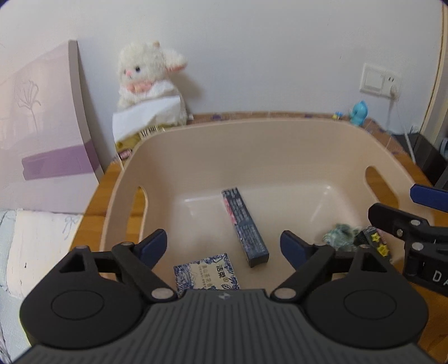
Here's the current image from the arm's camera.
The long dark box at [245, 227] lies at a distance from the white plush lamb at [148, 84] of about 0.335m.
Measured in 3D, the distance from the blue-and-white tissue box at [207, 273] to the green scrunchie at [340, 237] is 0.163m.
Between the beige plastic bin and the blue-and-white tissue box at [207, 273], the object deeper in the scene is the beige plastic bin.
Of the green scrunchie and the white plush lamb, the one nearer the lens is the green scrunchie.
